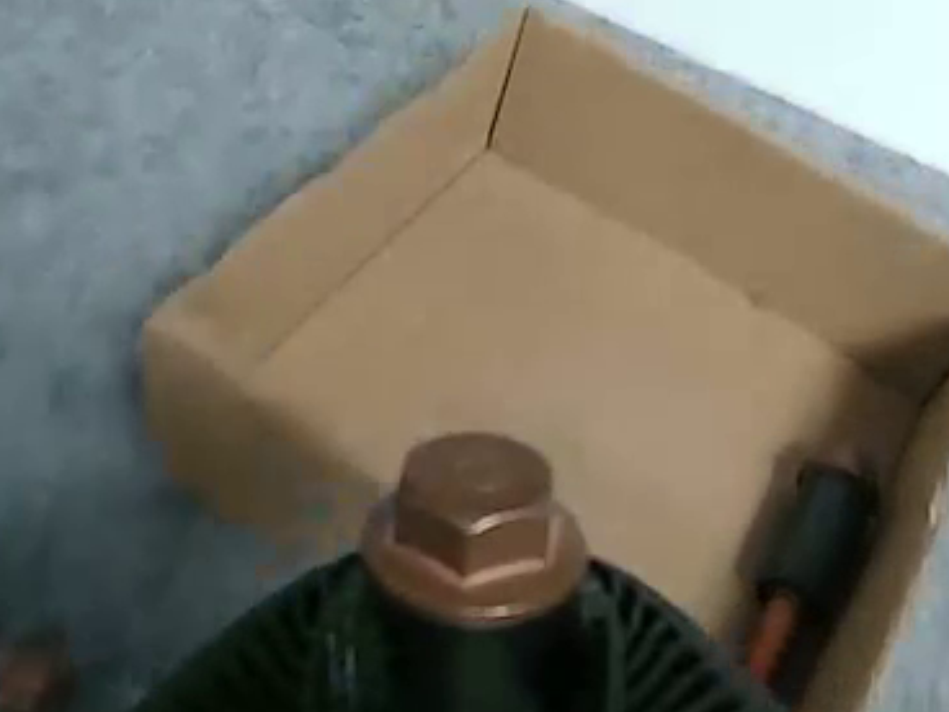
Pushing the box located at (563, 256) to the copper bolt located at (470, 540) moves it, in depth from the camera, closer
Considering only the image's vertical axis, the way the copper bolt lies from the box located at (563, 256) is down.
